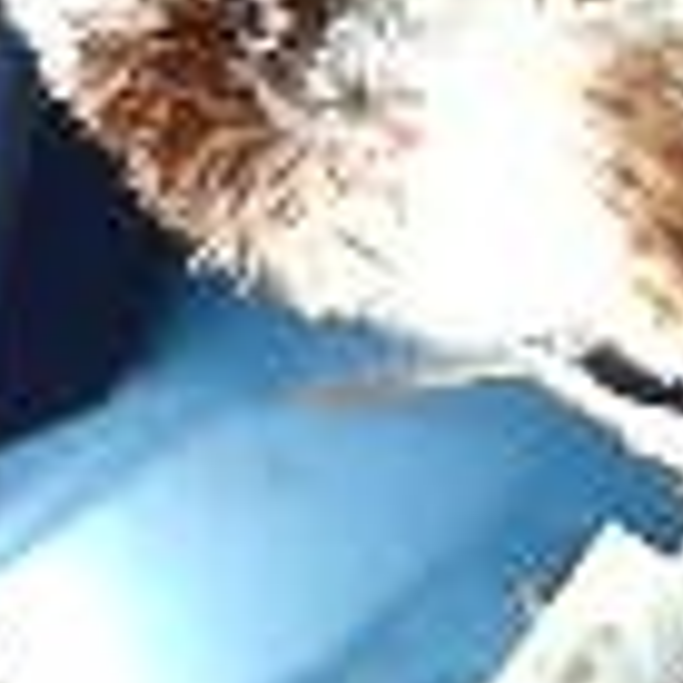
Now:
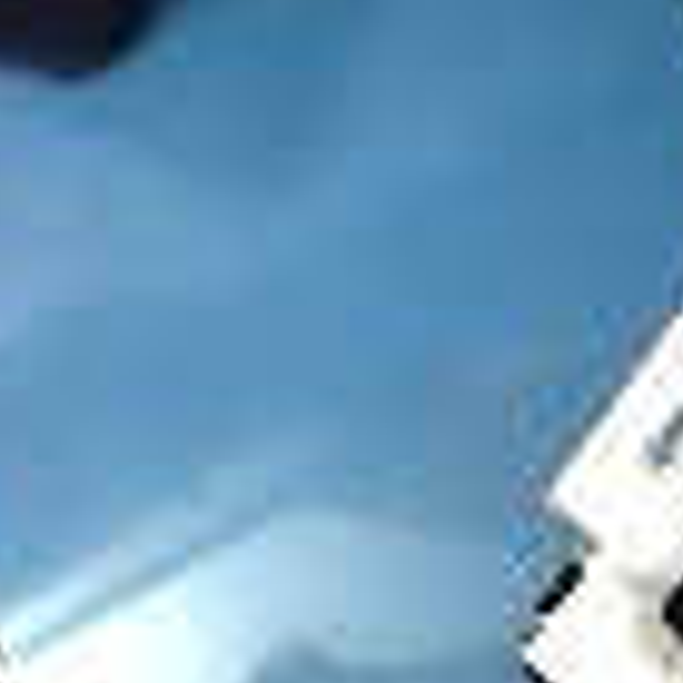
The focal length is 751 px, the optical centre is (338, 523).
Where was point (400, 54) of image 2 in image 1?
[386, 446]
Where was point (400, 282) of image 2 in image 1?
[395, 617]
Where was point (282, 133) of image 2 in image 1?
[289, 486]
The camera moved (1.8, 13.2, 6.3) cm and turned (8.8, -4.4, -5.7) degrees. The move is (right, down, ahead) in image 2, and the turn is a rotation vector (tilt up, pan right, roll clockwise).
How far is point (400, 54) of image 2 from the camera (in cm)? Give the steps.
Match in image 1: (386, 446)
Lens distortion: too large to triangulate
Depth by eye ≈ 16.9 cm
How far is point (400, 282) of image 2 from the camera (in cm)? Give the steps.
Match in image 1: (395, 617)
Lens distortion: too large to triangulate
Depth by eye ≈ 17.9 cm
